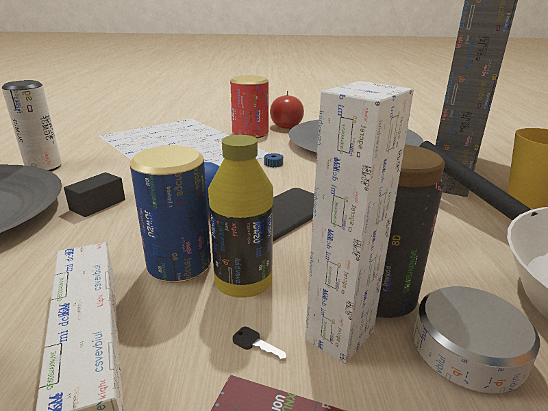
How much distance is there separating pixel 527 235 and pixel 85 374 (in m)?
0.439

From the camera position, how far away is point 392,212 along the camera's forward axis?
0.950 ft

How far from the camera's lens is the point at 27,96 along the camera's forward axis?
585 millimetres

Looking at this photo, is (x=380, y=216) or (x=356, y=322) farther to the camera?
(x=356, y=322)

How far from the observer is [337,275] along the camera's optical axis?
0.287 metres

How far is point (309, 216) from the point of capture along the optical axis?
51.0 centimetres

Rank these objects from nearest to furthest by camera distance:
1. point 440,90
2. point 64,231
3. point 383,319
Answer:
point 383,319 → point 64,231 → point 440,90

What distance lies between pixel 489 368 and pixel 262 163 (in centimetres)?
47.9

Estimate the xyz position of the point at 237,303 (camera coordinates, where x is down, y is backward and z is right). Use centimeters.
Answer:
(9.1, -37.5, -3.4)

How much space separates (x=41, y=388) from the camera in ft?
0.815

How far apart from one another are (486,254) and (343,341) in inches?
9.42

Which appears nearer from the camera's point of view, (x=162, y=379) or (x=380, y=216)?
(x=380, y=216)

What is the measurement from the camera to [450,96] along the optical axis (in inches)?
21.11

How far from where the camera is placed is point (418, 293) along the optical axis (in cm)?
35.5

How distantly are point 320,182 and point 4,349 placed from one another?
0.929 feet

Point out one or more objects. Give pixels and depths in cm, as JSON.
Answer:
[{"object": "key", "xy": [253, 340], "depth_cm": 33.0}, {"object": "can", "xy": [249, 105], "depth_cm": 77.0}, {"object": "gear", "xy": [273, 160], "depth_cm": 66.5}]

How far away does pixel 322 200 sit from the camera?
10.68 inches

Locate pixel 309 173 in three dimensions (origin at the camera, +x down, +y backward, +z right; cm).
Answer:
(-5.1, -65.0, 5.6)
